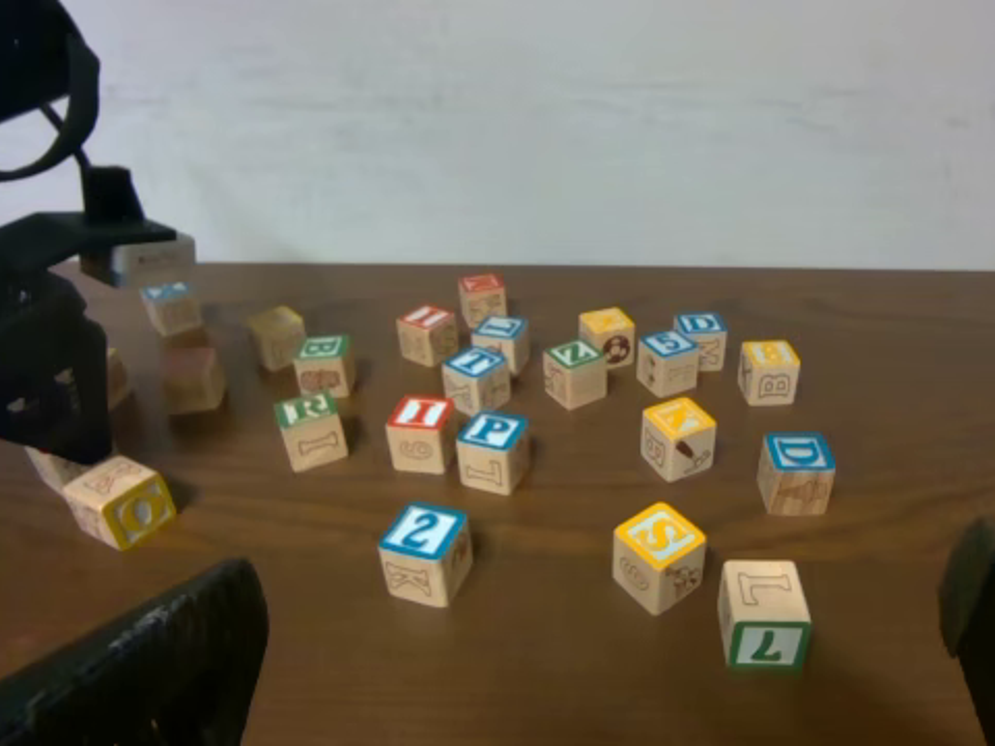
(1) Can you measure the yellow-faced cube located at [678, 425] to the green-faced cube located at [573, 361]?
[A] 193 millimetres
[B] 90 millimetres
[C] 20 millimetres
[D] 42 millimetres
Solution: [B]
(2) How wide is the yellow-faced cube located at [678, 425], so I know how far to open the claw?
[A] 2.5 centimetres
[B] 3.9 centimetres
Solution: [B]
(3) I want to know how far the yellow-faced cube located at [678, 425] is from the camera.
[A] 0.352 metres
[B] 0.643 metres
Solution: [A]
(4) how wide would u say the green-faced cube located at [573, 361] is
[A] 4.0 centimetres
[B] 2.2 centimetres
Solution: [A]
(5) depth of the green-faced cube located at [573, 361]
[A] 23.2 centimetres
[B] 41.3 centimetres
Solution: [B]
